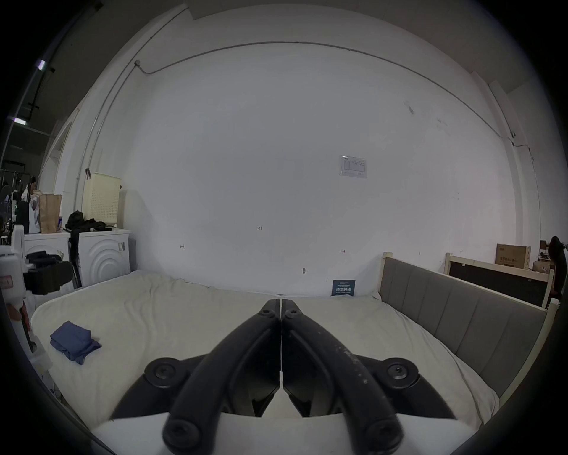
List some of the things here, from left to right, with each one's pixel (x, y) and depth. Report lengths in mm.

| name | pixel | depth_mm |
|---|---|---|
| dark blue sign | [343, 287] | 1146 |
| white paper notice | [350, 166] | 1147 |

